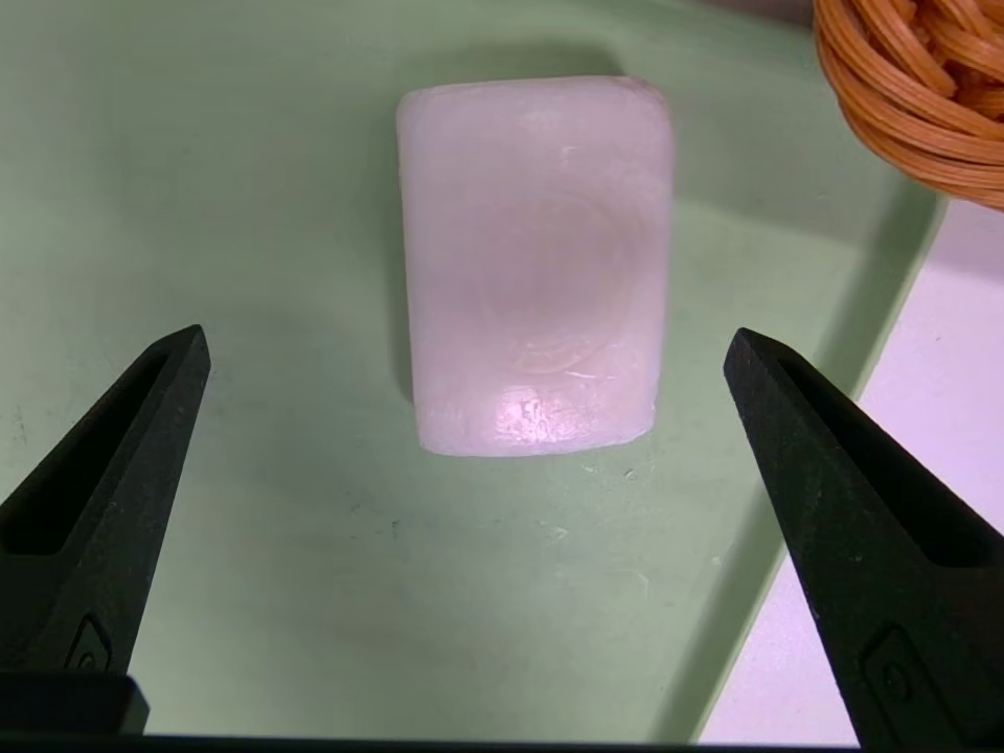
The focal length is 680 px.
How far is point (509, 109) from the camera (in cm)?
13.9
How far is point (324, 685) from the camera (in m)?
0.221
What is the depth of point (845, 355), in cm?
18.3
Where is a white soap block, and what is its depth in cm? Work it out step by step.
Location: (533, 260)
Endpoints: (531, 79), (555, 454)
Size in the image = √((555 − 531)² + (454 − 79)²) = 376 px
Physical size ≈ 8.5 cm
Depth = focal length × physical size / size in the image = 680 × 8.5 / 376 = 15.4 cm
